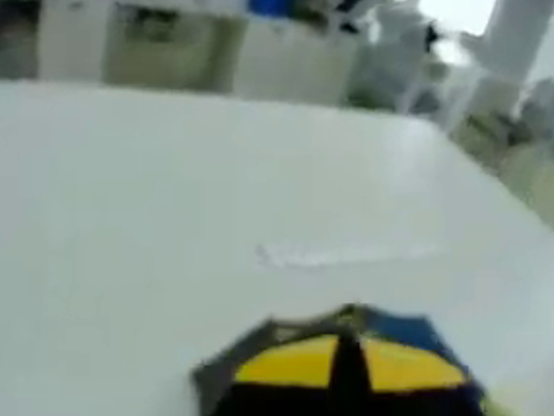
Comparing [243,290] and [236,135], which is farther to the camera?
[236,135]

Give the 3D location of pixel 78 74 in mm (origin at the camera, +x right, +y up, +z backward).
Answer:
(-1138, 703, -2052)

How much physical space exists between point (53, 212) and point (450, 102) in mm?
2827

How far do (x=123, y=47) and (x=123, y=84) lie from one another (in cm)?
92.0

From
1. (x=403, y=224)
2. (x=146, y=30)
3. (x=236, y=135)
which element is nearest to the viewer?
(x=403, y=224)

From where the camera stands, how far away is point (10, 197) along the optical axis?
547 mm

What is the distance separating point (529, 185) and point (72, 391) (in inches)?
145.00

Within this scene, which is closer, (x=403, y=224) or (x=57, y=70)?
(x=403, y=224)

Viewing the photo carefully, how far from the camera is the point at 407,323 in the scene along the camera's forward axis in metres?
0.539

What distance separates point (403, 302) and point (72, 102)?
785 mm

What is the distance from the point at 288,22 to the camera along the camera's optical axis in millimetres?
2263

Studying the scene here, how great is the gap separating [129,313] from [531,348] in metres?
0.574

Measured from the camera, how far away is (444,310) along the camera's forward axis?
22.89 inches

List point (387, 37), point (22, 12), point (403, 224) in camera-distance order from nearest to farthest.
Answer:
1. point (403, 224)
2. point (387, 37)
3. point (22, 12)

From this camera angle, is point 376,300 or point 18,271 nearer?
point 18,271

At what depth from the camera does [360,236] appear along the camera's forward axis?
2.277 feet

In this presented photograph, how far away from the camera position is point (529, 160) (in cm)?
339.9

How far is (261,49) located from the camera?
90.39 inches

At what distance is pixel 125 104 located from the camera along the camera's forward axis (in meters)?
0.887

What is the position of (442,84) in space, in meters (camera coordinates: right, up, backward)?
(1.064, 0.800, -2.457)

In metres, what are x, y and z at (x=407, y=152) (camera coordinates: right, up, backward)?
(0.342, 0.145, -1.049)

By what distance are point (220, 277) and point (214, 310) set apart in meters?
0.059

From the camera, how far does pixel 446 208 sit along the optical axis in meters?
0.847
